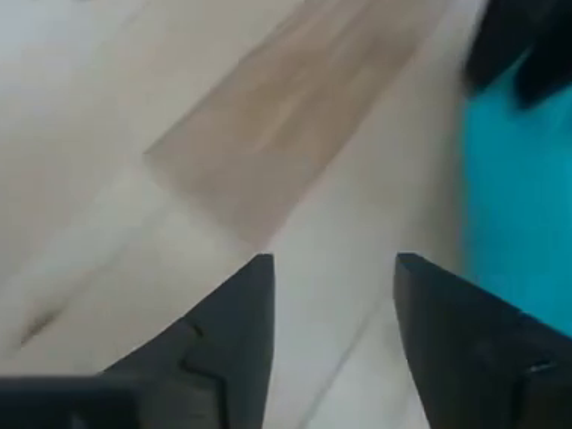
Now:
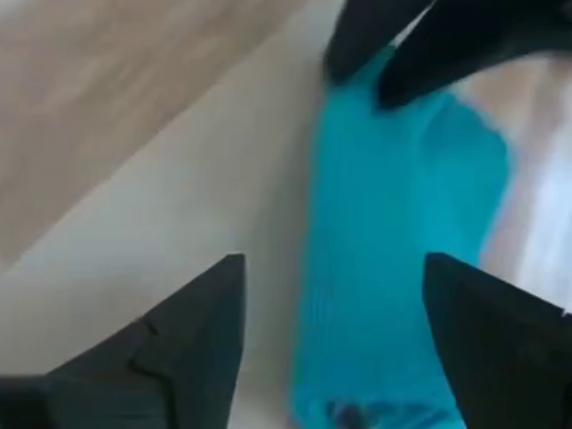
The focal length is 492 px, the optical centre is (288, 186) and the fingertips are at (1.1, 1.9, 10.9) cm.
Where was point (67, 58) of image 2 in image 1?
[267, 104]
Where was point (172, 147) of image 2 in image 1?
[347, 165]
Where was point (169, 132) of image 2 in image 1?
[343, 154]
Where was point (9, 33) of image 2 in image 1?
[230, 91]
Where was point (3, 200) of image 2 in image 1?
[242, 213]
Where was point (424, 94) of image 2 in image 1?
[557, 92]
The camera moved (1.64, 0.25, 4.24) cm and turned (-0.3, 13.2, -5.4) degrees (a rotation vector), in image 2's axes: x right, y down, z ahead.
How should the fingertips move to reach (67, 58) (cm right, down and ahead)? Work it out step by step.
Same point in image 1: (267, 104)
Lens distortion: small
With the camera's turn undone = (267, 104) rotated by (0.3, -13.2, 5.4) degrees = (159, 91)
Disparity in x = 159 − 67 = 92 px
Pixels from centre = 159 − 288 = -129 px
Depth = (focal length × move right − pixels from centre × move ahead) / disparity = (492 × 1.64 − (-129) × 4.24) / 92 = (806.88 − (-546.96)) / 92 = 1353.84 / 92 = 14.7 cm
Right of the camera = (x − centre x) × depth / focal length = (67 − 288) × 14.7 / 492 = -6.6 cm
Down from the camera = (y − centre y) × depth / focal length = (58 − 186) × 14.7 / 492 = -3.8 cm
Offset = (right, down, depth) − fingertips = (-6.6, -3.8, 14.7) − (1.1, 1.9, 10.9) = (-7.7, -5.7, 3.8) cm
Would closing now pinch that exact spot? no
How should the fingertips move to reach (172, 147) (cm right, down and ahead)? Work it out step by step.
Same point in image 1: (347, 165)
Lens distortion: small
With the camera's turn undone = (347, 165) rotated by (0.3, -13.2, 5.4) degrees = (235, 163)
Disparity in x = 235 − 172 = 63 px
Pixels from centre = 235 − 288 = -53 px
Depth = (focal length × move right − pixels from centre × move ahead) / disparity = (492 × 1.64 − (-53) × 4.24) / 63 = (806.88 − (-224.72)) / 63 = 1031.6 / 63 = 16.4 cm
Right of the camera = (x − centre x) × depth / focal length = (172 − 288) × 16.4 / 492 = -3.9 cm
Down from the camera = (y − centre y) × depth / focal length = (147 − 186) × 16.4 / 492 = -1.3 cm
Offset = (right, down, depth) − fingertips = (-3.9, -1.3, 16.4) − (1.1, 1.9, 10.9) = (-5.0, -3.2, 5.5) cm
Would closing now pinch that exact spot? no
